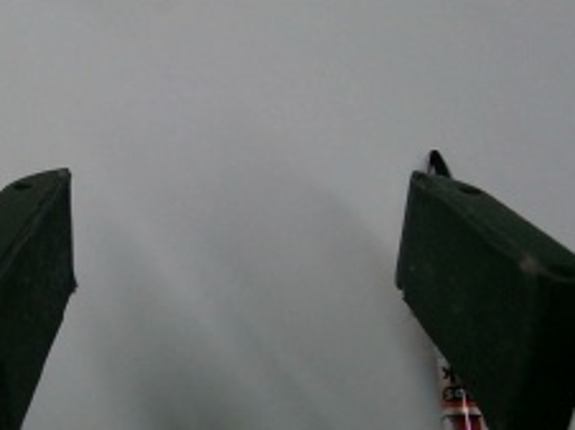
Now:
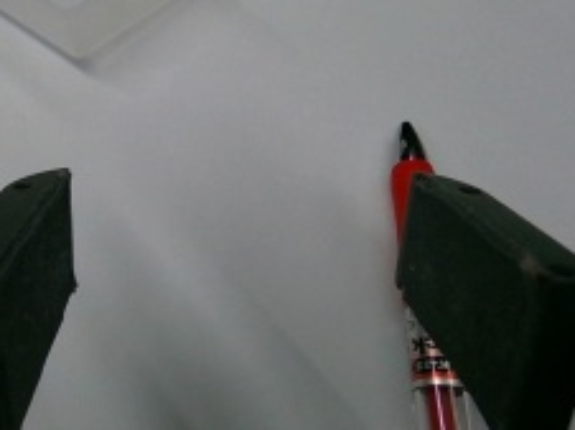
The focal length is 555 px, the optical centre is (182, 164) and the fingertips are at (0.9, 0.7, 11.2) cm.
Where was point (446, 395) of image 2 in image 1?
[476, 424]
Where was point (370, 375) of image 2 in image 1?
[384, 395]
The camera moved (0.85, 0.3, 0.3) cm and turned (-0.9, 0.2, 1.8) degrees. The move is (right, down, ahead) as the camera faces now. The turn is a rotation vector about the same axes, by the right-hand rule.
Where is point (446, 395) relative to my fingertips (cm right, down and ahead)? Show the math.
Same point in image 1: (476, 424)
Lens distortion: small
With the camera's turn undone = (476, 424) rotated by (0.9, -0.2, -1.8) degrees = (479, 404)
Disparity in x = 479 - 446 = 33 px
Pixels from centre = 479 - 182 = 297 px
Depth = (focal length · move right - pixels from centre · move ahead) / disparity = (555 · 0.85 - 297 · 0.3) / 33 = (471.75 - 89.1) / 33 = 382.65 / 33 = 11.6 cm
Right of the camera = (x - centre x) · depth / focal length = (446 - 182) · 11.6 / 555 = 5.5 cm
Down from the camera = (y - centre y) · depth / focal length = (395 - 164) · 11.6 / 555 = 4.8 cm
From the fingertips = (right, down, depth) - fingertips = (5.5, 4.8, 11.6) - (0.9, 0.7, 11.2) = (4.6, 4.1, 0.4) cm
Is that point where the fingertips would close? no
